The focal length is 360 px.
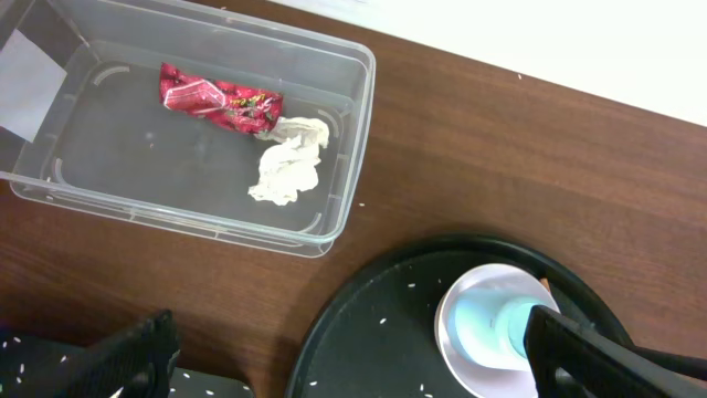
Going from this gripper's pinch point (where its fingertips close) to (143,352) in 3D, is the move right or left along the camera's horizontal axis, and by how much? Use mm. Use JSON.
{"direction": "left", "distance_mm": 47}

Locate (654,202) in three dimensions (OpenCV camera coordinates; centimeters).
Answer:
(37.3, 0.4, 44.3)

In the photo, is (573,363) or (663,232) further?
(663,232)

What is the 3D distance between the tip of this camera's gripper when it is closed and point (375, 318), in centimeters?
27.5

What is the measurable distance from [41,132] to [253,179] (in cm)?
21.1

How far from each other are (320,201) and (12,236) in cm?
29.8

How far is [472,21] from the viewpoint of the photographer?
419mm

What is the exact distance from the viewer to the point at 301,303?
14.02 inches

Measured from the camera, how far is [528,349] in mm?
95

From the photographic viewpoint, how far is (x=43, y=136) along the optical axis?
1.167ft

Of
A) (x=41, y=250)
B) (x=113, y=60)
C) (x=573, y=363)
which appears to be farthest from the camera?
(x=113, y=60)

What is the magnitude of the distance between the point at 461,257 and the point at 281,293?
19.2cm

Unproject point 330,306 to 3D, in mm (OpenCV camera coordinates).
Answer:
(-23, 103, 345)

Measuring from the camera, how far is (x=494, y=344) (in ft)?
1.024

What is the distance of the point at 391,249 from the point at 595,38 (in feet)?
1.081

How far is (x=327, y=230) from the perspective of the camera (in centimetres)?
37.2

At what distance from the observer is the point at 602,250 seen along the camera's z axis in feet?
1.360

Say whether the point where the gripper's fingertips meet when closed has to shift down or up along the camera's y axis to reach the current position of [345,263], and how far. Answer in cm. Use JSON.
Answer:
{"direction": "down", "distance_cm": 3.3}

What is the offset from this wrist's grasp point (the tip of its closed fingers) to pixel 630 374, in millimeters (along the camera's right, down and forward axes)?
(48, -4, -34)

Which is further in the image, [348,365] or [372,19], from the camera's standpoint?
[372,19]

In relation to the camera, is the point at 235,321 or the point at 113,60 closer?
the point at 235,321

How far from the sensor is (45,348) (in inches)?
12.24

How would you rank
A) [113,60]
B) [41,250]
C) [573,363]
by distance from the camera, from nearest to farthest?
[573,363] < [41,250] < [113,60]

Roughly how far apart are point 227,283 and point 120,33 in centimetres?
28.8

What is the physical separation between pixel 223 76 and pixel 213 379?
0.317 m

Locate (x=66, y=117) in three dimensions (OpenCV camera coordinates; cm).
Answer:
(-30.7, -8.7, 37.8)

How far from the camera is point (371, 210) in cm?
39.4
